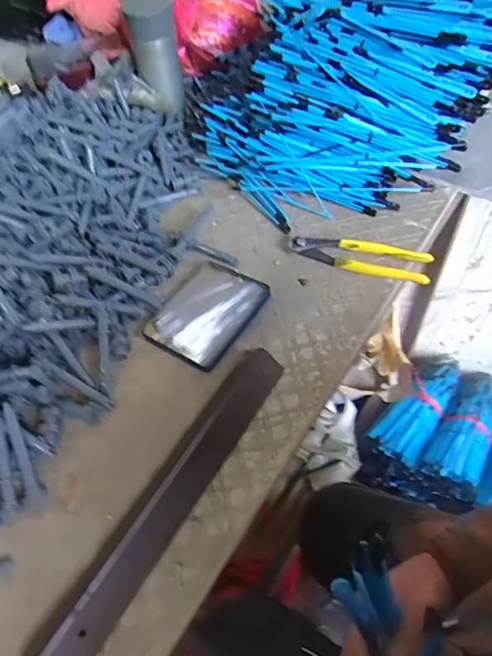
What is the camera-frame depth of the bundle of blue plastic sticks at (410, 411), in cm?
108.1
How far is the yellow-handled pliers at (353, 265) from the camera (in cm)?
56.8
